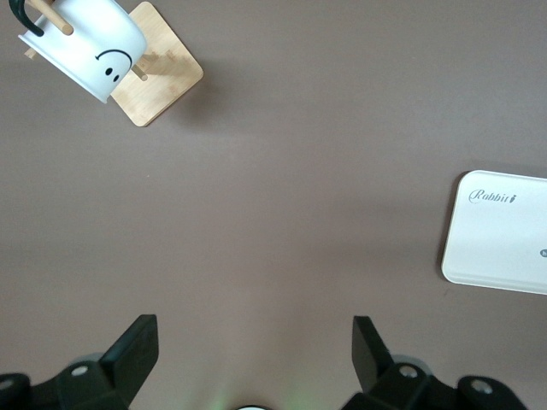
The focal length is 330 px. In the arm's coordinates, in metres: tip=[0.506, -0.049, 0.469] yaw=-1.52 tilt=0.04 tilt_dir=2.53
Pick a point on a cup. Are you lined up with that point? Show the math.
Cup: at (99, 53)
Where the gripper would land: (276, 212)
Error right in the image ≈ -0.170 m
Error up in the image ≈ 0.202 m
Image right, in the arm's axes = (cos(yaw), sin(yaw)) = (cos(-1.52), sin(-1.52)) = (0.051, -0.999)
Image up, in the arm's axes = (-sin(yaw), cos(yaw)) = (0.999, 0.051)
Move = error right * image right + error up * image up = -0.170 * (0.051, -0.999) + 0.202 * (0.999, 0.051) = (0.193, 0.180) m
Target = tip + move = (0.506, -0.049) + (0.193, 0.180) = (0.699, 0.131) m
Length of the move = sqrt(0.193^2 + 0.180^2) = 0.264 m
Lined up (within 0.02 m)? 0.264 >= 0.02, so no
